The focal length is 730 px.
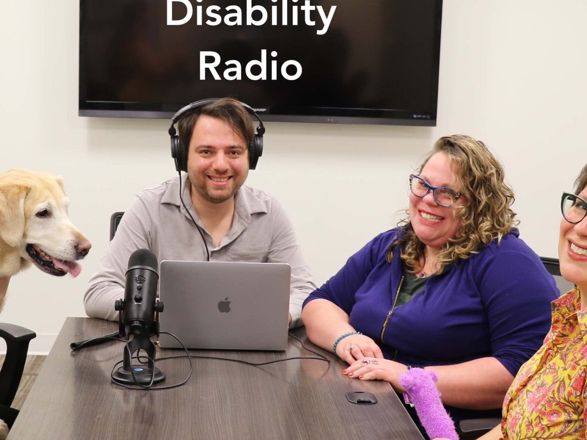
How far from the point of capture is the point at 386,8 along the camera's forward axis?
3843 millimetres

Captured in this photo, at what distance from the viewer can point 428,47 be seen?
3.88m

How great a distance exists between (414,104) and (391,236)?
1.95 m

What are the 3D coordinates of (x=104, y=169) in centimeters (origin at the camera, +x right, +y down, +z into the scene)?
(-102, -27, 387)

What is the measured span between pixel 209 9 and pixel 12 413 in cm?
243

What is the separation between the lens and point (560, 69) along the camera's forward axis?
4026 mm

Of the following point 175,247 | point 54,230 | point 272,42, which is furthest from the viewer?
point 272,42

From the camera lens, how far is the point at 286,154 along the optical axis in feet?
12.9

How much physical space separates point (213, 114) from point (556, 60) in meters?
2.48

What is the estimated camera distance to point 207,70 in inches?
149

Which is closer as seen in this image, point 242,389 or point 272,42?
point 242,389

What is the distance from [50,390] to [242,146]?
1.00 metres

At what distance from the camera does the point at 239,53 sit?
12.4 ft

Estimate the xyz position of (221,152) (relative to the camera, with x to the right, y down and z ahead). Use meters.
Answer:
(-0.22, -0.20, 2.18)

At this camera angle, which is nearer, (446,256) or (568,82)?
(446,256)

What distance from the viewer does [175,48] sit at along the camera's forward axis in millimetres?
3752

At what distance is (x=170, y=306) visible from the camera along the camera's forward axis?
1733 mm

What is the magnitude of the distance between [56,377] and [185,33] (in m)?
2.55

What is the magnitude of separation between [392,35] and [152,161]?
55.9 inches

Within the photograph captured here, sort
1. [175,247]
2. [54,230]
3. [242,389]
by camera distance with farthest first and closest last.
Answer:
[175,247], [54,230], [242,389]

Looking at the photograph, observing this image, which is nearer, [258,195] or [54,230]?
[54,230]

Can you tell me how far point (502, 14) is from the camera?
13.0ft

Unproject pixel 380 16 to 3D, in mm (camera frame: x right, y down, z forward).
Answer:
(449, -1055, 3849)
